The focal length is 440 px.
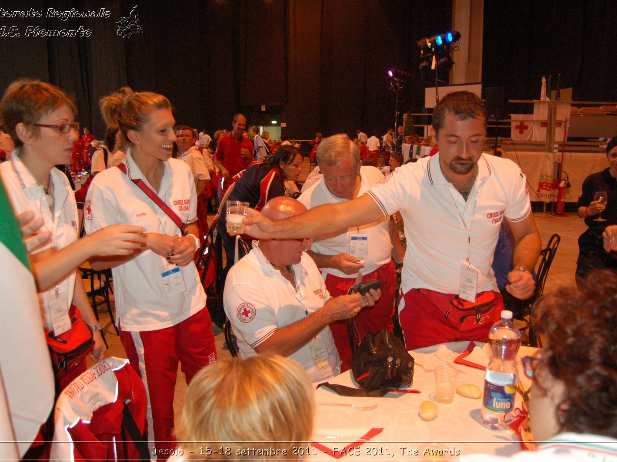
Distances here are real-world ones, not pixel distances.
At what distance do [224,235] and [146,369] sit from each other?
1.95 meters

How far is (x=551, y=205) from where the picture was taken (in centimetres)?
1005

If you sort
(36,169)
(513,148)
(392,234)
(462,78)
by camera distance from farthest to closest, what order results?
(462,78), (513,148), (392,234), (36,169)

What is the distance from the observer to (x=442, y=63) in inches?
390

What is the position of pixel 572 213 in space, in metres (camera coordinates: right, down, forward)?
(5.78, -0.38, 9.67)

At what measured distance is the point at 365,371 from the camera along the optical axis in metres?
1.66

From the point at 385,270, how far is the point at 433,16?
20494 millimetres

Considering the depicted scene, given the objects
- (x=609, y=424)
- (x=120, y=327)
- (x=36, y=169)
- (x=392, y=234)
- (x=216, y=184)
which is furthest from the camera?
(x=216, y=184)

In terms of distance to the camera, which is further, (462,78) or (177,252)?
(462,78)

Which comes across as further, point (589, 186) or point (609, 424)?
point (589, 186)

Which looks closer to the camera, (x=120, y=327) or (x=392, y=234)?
(x=120, y=327)

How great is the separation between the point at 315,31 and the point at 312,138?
186 inches

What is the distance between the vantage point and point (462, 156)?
214 centimetres

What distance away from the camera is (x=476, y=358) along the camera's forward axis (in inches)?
74.9

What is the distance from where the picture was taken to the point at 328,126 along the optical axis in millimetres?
20709

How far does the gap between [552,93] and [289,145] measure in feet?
34.5

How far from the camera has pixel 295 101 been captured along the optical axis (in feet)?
65.8

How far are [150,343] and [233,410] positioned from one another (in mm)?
1417

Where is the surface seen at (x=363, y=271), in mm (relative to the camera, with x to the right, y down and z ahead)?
(367, 271, 2936)

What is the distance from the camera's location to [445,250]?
7.27 ft

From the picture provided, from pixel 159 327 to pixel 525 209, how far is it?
1972mm

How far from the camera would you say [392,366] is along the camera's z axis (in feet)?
5.37

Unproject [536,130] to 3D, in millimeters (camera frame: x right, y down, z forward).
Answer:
(5019, -2226, 9738)
